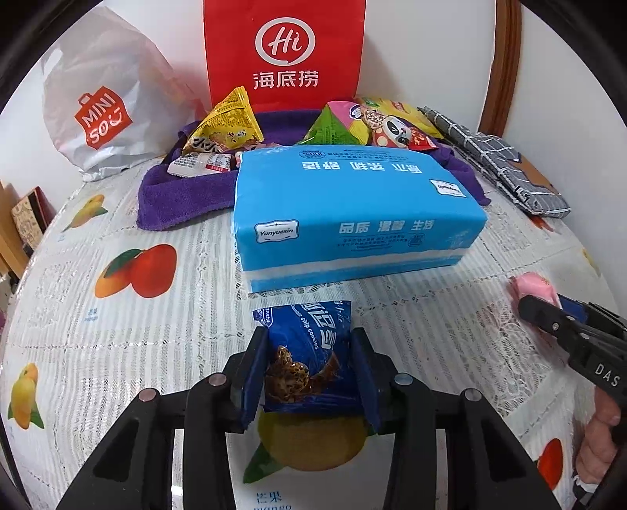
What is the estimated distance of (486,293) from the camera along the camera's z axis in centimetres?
14.9

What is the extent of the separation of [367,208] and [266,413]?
0.109m

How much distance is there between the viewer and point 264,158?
13.3 centimetres

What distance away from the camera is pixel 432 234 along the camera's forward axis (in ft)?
0.412

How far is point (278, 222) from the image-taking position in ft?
0.340

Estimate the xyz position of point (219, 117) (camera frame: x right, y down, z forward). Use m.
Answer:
(-0.085, -0.146, 0.181)

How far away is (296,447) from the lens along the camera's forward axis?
88 mm

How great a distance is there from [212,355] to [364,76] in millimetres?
534

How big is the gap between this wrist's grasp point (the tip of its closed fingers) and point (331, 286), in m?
0.035

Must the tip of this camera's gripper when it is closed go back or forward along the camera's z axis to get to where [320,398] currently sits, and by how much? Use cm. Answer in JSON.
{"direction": "back", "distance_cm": 3.5}

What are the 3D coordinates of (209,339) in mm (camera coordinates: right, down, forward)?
(-56, 37, 123)

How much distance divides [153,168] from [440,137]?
46.8 centimetres

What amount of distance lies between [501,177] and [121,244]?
48.0cm

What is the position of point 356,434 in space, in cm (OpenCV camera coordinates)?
(2.2, 7.5, 9.2)

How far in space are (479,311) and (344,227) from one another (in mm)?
119

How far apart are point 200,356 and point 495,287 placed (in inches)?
8.54

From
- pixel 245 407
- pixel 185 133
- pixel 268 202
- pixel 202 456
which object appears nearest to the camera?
pixel 202 456

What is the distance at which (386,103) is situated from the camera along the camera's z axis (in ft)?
1.161

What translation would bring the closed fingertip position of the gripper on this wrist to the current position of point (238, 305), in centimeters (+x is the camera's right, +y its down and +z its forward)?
(-4.2, -1.5, 0.8)

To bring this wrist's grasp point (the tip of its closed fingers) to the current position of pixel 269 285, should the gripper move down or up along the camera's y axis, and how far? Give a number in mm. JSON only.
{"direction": "up", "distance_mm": 27}

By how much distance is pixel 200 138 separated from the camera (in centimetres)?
18.8

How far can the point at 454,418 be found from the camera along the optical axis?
0.059 m

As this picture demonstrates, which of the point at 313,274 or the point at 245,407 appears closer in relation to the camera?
the point at 245,407

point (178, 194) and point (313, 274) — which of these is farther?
point (178, 194)

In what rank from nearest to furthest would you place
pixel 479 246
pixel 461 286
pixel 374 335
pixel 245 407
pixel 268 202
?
1. pixel 245 407
2. pixel 268 202
3. pixel 374 335
4. pixel 461 286
5. pixel 479 246

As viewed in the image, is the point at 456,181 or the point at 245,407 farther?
the point at 456,181

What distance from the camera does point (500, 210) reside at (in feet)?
0.750
